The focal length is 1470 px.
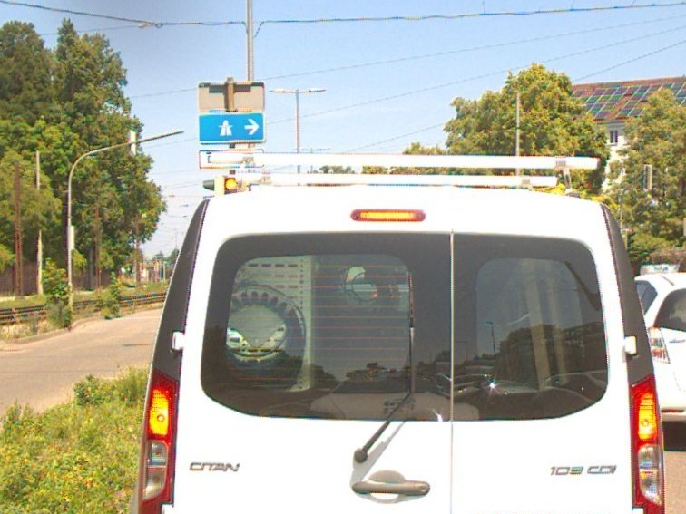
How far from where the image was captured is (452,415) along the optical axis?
4494 mm

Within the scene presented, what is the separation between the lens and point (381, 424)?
14.5 ft

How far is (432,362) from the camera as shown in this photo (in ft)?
14.4

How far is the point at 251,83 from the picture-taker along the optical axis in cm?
2865

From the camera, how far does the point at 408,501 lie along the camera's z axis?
172 inches

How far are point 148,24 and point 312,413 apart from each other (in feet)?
83.9

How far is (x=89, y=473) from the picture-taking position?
8993 millimetres

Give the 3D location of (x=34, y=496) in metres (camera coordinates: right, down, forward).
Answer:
(-1.71, 1.27, 8.22)

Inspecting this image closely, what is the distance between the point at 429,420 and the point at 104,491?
4885 millimetres

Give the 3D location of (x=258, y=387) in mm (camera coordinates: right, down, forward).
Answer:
(-270, 399, 4700)

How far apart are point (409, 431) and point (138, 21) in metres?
25.0

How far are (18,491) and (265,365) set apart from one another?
13.2 ft

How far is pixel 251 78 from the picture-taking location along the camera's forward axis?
2862cm

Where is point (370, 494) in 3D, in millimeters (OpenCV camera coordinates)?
(84, 680, 4394)

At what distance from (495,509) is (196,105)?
73.2 ft

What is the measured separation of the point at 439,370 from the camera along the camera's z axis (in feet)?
14.3

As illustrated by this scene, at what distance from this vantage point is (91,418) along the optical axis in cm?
1296
